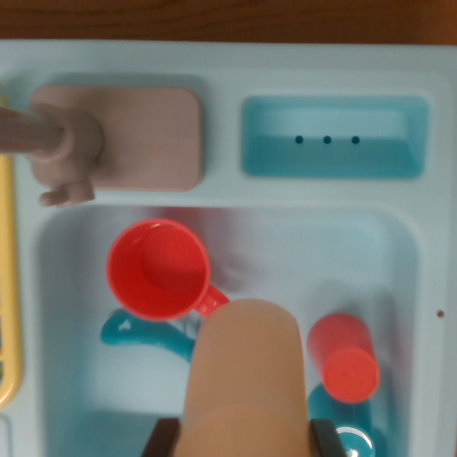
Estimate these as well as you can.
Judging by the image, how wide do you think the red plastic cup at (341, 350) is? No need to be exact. About 4 cm, judging by the image.
